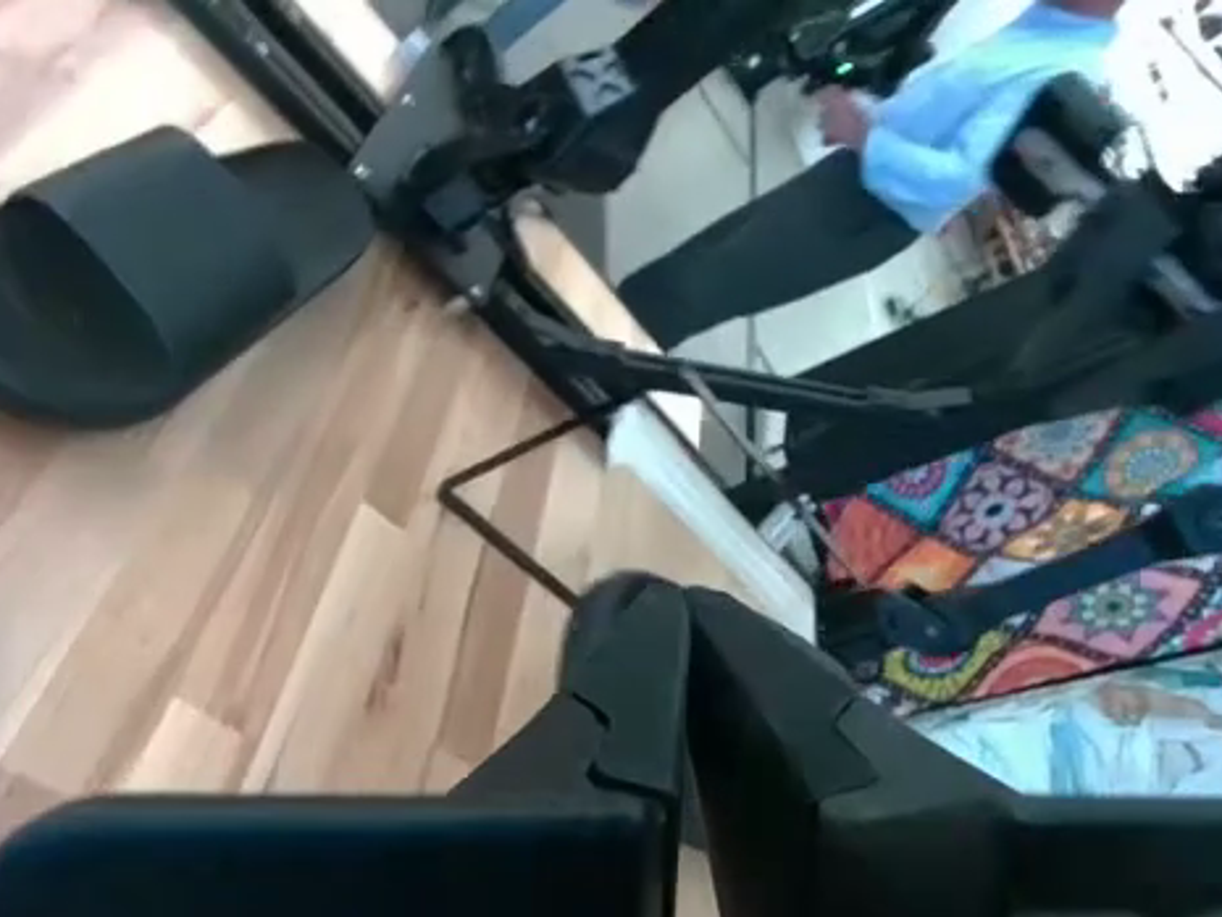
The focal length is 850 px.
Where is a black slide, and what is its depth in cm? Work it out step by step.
Location: (85, 292)
Edge pixels: (86, 158), (190, 390)
Apparent size = √((190 - 86)² + (390 - 158)²) = 254 px
Real size ≈ 10.1 cm
Distance from the camera = focal length · real size / apparent size = 850 · 10.1 / 254 = 33.8 cm
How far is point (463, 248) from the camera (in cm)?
59.0
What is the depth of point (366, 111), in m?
0.576
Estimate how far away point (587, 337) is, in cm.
64.6
